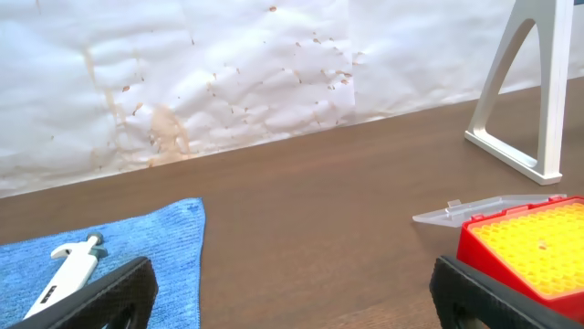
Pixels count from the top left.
to get to the pipette at (67, 276), which way does the gripper go and how far on each axis
[centimeters] Format: JSON Positive means right and down and forward.

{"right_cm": -24.9, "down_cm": 17.6, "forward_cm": 14.5}

How far left/right must the TCP travel to sit in line with the cloth at (156, 239)? [centimeters] Format: JSON Use signs: + is right.

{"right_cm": -18.5}

The tip box at (534, 251), left or right of the fingertips, and how much? [centimeters] Format: JSON Count right as positive.

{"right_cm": 19.0}

Estimate how far from the lens the cloth at (156, 239) is. [centimeters] Format: JSON

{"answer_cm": 38.8}

How much approach distance remains between the fingertips and the tip box at (534, 251)? [centimeters] Format: JSON

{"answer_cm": 12.0}

